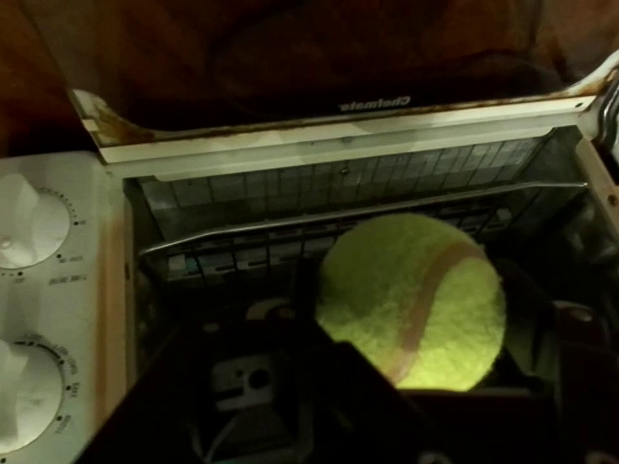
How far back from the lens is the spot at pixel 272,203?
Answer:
Estimated at 32.0 centimeters.
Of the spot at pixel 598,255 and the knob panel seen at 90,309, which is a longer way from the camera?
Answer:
That would be the spot at pixel 598,255.
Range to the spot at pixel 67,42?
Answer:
About 20.7 centimeters from the camera.
